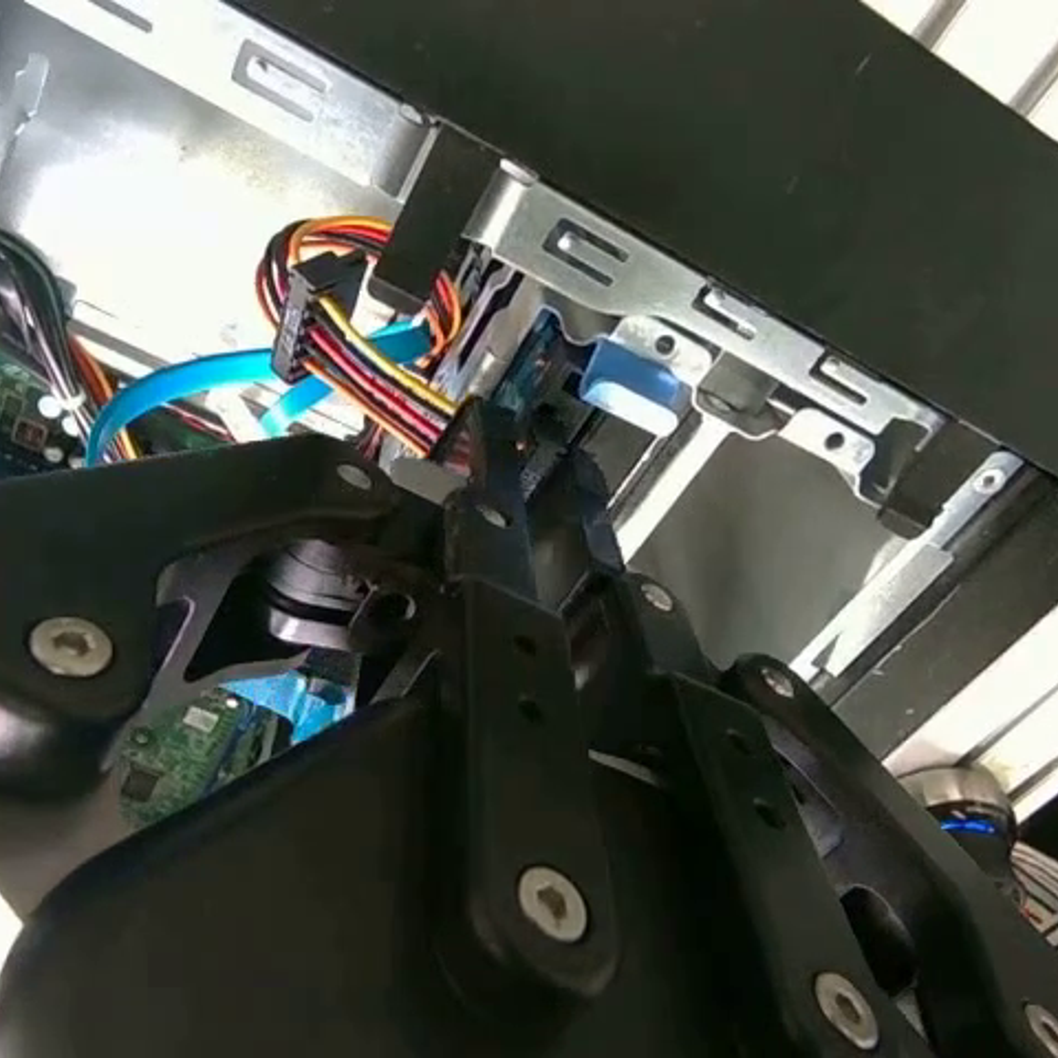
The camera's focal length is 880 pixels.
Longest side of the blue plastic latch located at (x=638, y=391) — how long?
1.6 cm
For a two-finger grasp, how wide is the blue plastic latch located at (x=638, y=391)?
1.0 cm
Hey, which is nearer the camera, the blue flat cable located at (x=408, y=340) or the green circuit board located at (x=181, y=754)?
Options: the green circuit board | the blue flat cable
the blue flat cable
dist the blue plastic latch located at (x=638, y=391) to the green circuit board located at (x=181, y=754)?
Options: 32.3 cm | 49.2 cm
32.3 cm
